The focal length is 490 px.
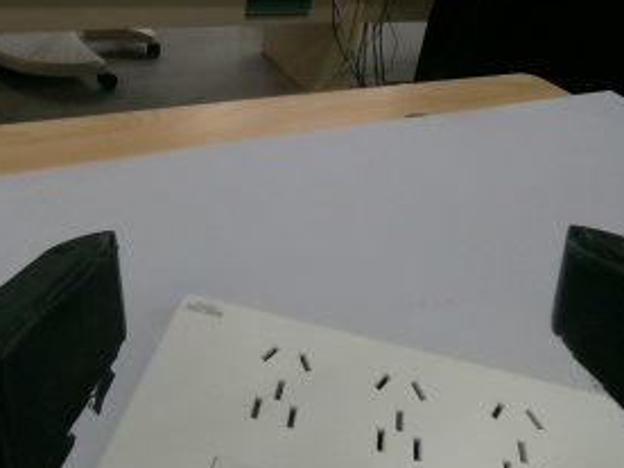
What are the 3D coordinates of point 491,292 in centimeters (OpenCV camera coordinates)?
(9.8, 3.2, 27.5)

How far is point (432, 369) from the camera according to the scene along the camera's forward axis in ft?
0.65

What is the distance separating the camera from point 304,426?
0.17m

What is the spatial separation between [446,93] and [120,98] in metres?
1.39

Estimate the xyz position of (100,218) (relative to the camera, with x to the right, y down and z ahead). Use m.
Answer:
(-0.117, -0.009, 0.264)

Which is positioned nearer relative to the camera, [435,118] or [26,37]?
[435,118]

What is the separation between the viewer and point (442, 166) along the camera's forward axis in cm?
37.4

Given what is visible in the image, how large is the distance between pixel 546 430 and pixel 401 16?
68.64 inches

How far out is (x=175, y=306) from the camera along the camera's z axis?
22.8 cm

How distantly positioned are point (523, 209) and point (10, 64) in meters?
1.72

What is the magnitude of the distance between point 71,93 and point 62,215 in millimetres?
1557

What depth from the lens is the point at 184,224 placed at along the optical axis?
27.2 cm

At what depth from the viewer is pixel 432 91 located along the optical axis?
1.738ft

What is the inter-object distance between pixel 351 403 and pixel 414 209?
0.17m

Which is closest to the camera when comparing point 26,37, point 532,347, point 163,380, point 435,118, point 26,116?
point 163,380

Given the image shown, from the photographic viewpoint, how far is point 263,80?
6.345ft

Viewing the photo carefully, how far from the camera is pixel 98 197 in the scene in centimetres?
27.6

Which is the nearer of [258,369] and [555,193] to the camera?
[258,369]

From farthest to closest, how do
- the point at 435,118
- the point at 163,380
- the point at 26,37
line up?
the point at 26,37 → the point at 435,118 → the point at 163,380

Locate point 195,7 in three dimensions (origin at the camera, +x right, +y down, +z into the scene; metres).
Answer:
(-0.327, -0.634, 1.335)

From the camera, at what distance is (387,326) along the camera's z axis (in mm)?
242

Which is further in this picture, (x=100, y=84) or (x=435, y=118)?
(x=100, y=84)

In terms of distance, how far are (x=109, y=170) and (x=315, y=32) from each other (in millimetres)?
1615
